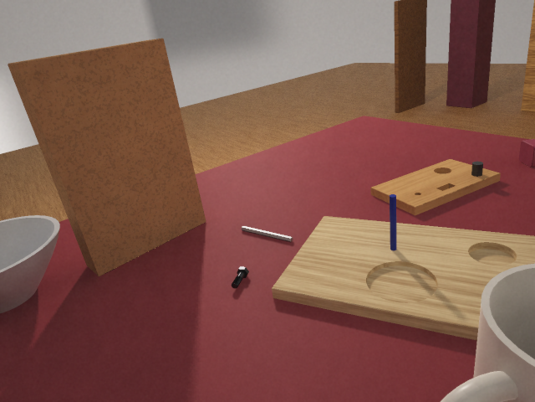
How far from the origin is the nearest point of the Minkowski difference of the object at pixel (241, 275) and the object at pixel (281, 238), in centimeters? 6.1 cm
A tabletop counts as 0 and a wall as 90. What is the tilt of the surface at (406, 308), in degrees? 0°
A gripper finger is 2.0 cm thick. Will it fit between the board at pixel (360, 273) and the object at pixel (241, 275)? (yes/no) yes
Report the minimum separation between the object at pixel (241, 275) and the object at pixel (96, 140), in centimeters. 11.6 cm
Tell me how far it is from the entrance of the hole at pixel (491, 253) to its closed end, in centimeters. 0.7 cm
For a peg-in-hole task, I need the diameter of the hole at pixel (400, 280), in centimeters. 5.2 cm
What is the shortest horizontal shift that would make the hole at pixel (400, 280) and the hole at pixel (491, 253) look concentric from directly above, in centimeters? 8.2 cm
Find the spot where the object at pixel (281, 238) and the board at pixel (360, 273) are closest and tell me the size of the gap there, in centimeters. 2.0 cm
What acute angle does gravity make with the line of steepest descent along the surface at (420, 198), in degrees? 87°
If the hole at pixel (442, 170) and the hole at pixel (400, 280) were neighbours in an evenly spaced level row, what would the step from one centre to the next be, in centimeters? 23.0 cm
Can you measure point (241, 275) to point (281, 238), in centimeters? 7.2 cm
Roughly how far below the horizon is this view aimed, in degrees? 25°
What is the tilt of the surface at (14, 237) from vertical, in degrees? 34°
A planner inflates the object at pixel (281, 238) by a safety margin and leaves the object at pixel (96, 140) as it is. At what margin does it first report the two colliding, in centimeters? 5.5 cm
